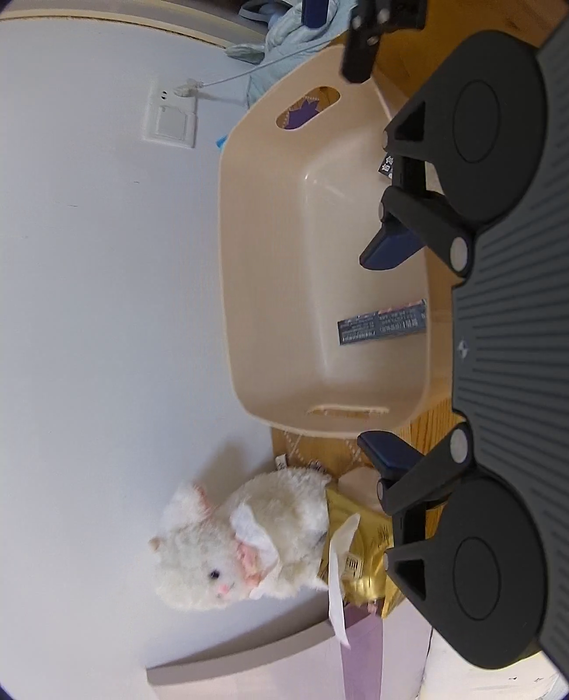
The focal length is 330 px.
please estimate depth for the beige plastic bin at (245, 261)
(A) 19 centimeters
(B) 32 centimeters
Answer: (B)
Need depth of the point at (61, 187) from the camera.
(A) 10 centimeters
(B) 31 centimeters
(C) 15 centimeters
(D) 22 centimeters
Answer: (B)
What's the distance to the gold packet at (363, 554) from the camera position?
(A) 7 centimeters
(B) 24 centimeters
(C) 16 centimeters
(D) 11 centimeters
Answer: (B)
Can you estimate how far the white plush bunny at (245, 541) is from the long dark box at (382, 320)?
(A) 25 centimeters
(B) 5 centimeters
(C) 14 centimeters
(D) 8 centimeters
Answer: (A)
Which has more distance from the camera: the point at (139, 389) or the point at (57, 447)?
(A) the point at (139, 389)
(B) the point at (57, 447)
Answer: (A)
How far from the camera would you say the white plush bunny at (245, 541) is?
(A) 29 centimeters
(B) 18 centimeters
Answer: (A)
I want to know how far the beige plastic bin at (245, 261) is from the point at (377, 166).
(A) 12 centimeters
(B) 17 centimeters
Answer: (B)
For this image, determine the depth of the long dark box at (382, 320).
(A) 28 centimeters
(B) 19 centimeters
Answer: (A)
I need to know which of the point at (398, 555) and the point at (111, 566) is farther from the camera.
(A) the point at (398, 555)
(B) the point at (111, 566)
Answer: (B)
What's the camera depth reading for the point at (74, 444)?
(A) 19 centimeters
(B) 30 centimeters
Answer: (B)
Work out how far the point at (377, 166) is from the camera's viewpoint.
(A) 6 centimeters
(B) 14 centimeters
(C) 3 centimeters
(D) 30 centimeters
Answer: (D)
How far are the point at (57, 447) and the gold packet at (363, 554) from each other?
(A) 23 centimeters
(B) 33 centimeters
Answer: (B)
